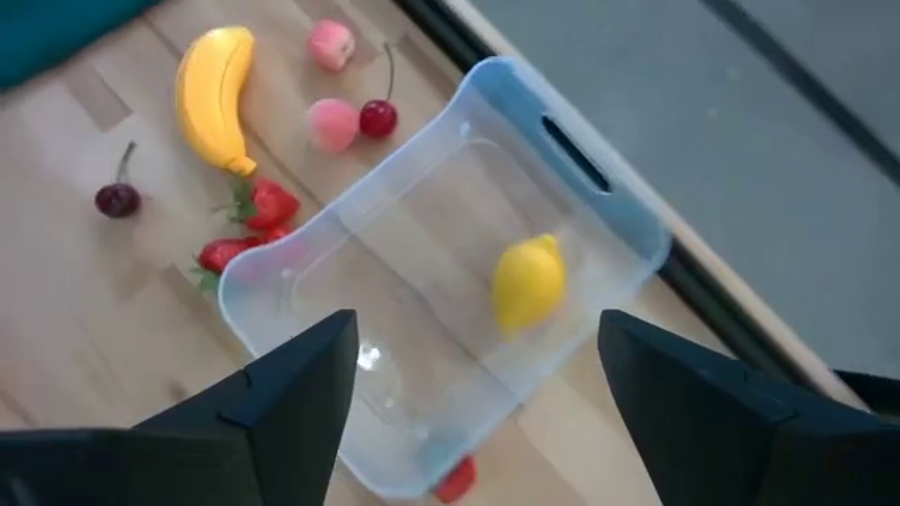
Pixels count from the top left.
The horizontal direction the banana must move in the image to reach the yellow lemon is right.
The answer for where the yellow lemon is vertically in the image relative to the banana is down.
